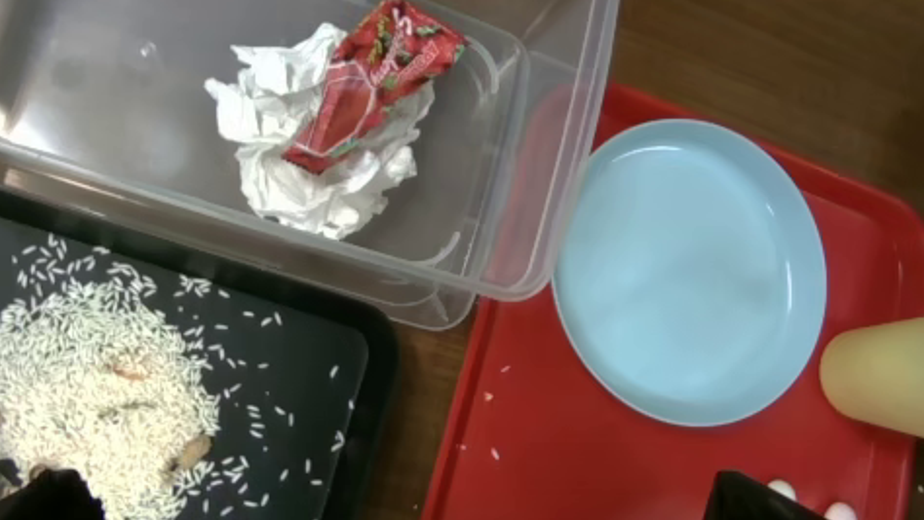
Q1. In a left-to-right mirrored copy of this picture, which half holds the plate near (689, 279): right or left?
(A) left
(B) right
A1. (A)

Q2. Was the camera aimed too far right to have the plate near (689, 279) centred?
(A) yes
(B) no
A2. (B)

